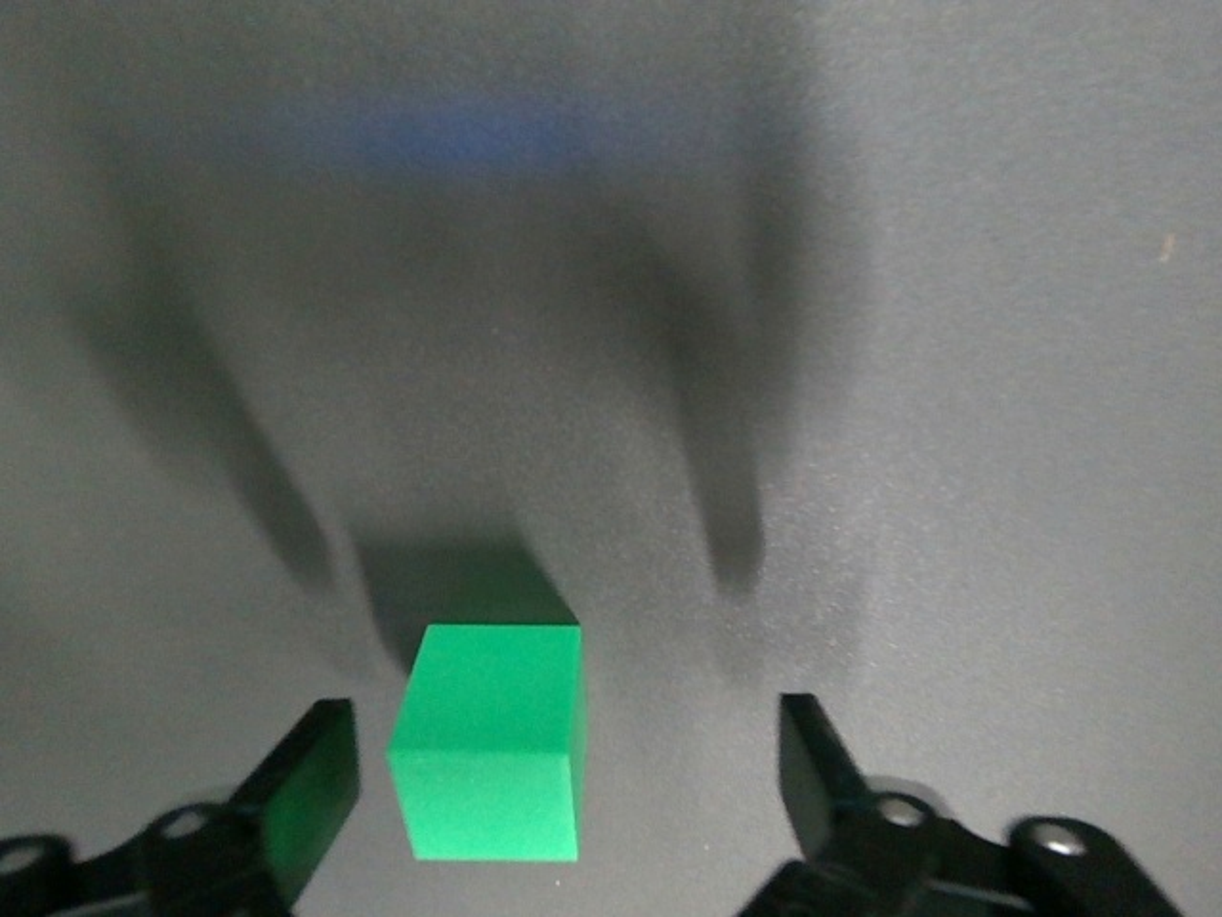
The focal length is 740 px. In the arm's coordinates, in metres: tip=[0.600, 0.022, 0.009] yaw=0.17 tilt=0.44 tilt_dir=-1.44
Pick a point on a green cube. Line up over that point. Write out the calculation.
Green cube: pixel (485, 755)
Going straight down, the gripper lands at: (570, 746)
Gap right in the picture ≈ -0.014 m
Gap up in the picture ≈ 0.020 m
Picture right, in the arm's axes = (cos(yaw), sin(yaw)) = (cos(0.17), sin(0.17)) = (0.986, 0.169)
Picture up, in the arm's axes = (-sin(yaw), cos(yaw)) = (-0.169, 0.986)
Move = gap right × picture right + gap up × picture up = -0.014 × (0.986, 0.169) + 0.020 × (-0.169, 0.986) = (-0.017, 0.017) m
Target = tip + move = (0.600, 0.022) + (-0.017, 0.017) = (0.583, 0.039) m
Length of the move = √((-0.017)² + 0.017²) = 0.024 m
Lined up before moving (within 0.02 m)? 0.024 ≥ 0.02, so no
